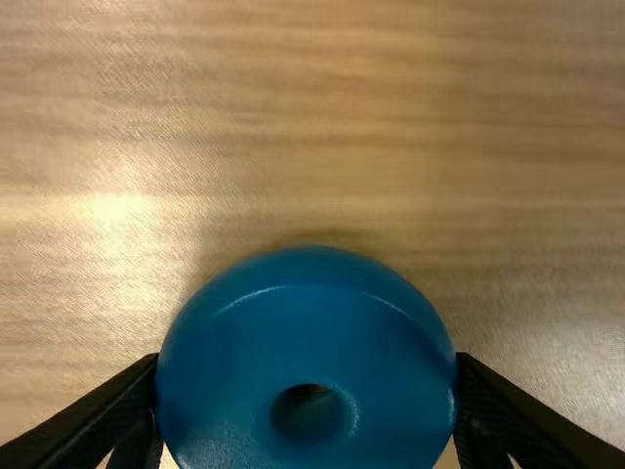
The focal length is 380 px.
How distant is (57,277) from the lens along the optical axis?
0.094 metres

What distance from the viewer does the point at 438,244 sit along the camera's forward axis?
92mm

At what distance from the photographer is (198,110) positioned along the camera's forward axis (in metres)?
0.084

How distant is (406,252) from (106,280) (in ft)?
0.245

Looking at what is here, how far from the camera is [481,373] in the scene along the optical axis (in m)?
0.076

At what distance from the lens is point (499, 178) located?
0.288 feet

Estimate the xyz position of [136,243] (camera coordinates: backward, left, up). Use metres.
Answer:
(-0.092, 0.041, -0.002)

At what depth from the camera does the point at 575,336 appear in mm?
98

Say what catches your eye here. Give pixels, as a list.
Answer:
- dark blue ring (234,371)

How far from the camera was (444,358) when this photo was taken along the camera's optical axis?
0.079 metres

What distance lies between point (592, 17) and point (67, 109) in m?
0.116

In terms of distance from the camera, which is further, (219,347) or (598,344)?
(598,344)

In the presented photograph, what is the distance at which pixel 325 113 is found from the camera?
84 millimetres

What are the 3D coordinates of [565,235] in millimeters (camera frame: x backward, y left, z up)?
(-91, -63, 0)

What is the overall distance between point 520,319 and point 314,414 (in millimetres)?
57

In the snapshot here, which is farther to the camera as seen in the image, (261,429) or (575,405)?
(575,405)

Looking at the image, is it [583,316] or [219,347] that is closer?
[219,347]
